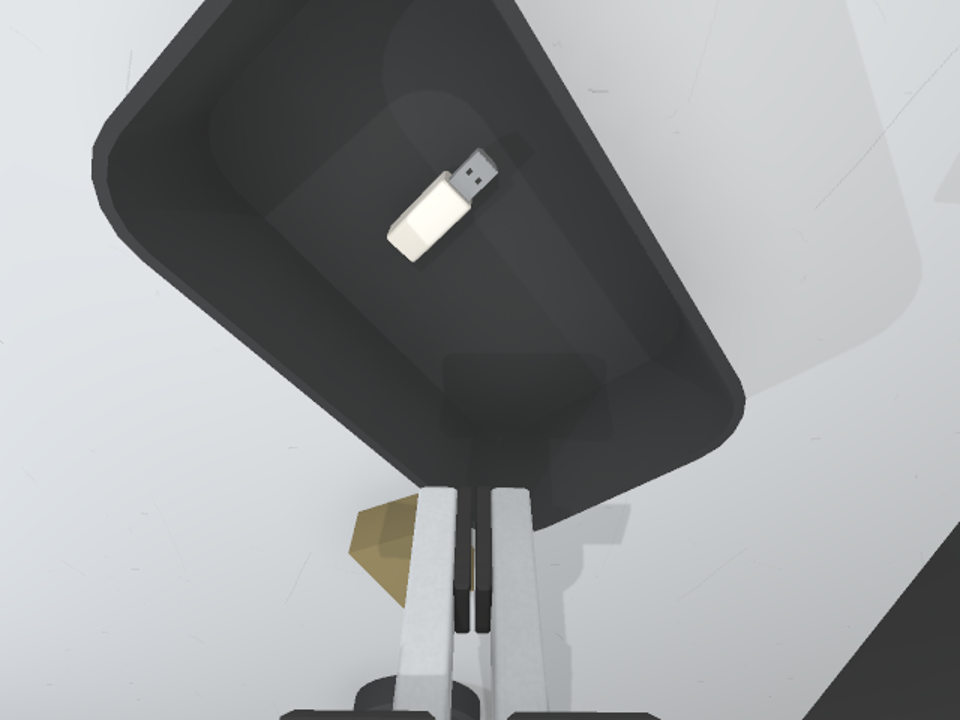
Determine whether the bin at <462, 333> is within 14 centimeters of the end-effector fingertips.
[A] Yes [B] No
A
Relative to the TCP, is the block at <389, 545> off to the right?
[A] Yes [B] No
B
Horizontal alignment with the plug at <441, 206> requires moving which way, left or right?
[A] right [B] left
B
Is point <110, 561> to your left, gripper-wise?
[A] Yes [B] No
A
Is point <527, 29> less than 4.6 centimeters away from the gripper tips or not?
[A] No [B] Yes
A
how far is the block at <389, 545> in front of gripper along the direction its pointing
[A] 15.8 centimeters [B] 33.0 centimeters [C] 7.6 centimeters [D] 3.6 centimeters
C
